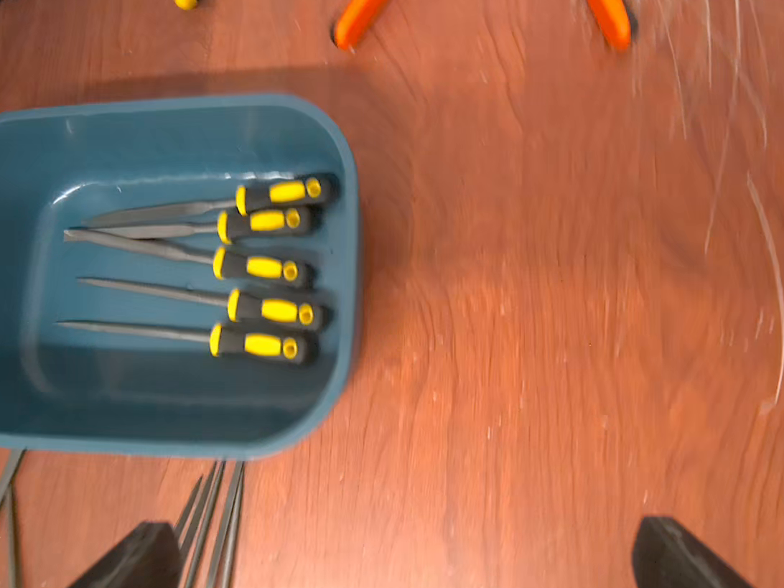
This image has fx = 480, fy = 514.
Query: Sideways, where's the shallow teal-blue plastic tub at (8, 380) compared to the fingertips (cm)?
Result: The side offset from the fingertips to the shallow teal-blue plastic tub works out to 24.5 centimeters left.
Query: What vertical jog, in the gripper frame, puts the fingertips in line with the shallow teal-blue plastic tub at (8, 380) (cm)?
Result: The up/down move of the end effector in its own frame that lines it up with the shallow teal-blue plastic tub at (8, 380) is 9.3 centimeters down.
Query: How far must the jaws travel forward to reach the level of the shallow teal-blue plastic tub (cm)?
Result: Along where the gripper points, the separation between its tips and the shallow teal-blue plastic tub is 16.9 centimeters.
